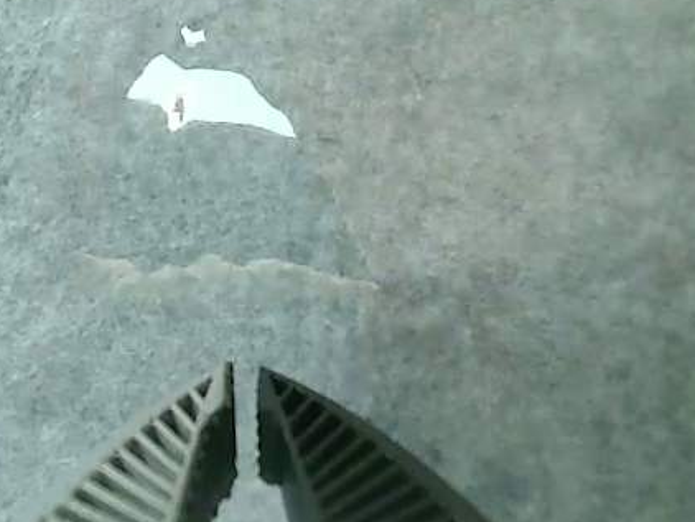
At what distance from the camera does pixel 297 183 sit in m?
0.182

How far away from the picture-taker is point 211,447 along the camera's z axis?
0.110 m

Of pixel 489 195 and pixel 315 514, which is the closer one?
pixel 315 514

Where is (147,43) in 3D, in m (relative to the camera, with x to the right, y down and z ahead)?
(-0.055, -0.060, 0.201)

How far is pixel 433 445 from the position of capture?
16.0cm

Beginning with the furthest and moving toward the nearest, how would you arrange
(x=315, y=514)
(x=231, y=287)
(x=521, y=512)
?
(x=231, y=287), (x=521, y=512), (x=315, y=514)

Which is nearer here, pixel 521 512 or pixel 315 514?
pixel 315 514

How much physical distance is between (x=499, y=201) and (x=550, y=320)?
2.9 cm

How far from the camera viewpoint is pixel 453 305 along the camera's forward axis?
167 mm

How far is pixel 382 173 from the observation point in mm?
178

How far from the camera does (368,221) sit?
6.91 inches

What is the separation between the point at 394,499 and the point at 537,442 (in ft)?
0.225

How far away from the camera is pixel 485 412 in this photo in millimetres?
160

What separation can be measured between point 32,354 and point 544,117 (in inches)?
5.42

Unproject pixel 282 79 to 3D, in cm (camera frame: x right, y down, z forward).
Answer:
(-1.7, -4.6, 18.9)

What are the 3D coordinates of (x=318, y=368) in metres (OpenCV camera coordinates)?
(-0.007, 0.024, 0.170)

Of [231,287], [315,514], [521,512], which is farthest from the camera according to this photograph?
[231,287]

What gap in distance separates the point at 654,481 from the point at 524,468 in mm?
24

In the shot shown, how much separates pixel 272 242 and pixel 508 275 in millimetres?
55

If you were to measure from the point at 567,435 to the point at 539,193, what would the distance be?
0.172 ft

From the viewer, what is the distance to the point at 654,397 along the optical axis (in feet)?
0.507

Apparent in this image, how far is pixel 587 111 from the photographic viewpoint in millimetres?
171
